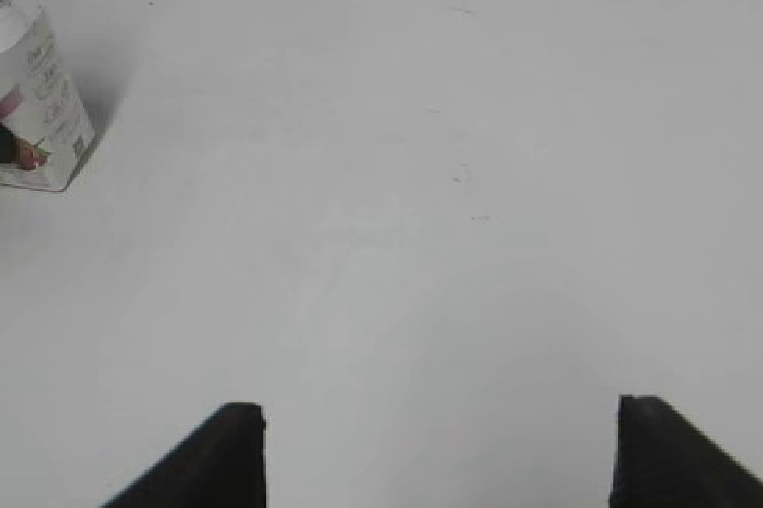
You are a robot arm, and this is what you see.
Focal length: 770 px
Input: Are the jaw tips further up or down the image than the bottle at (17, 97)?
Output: down
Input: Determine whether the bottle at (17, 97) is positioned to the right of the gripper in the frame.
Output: no
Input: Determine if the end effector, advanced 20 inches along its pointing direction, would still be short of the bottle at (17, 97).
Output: no
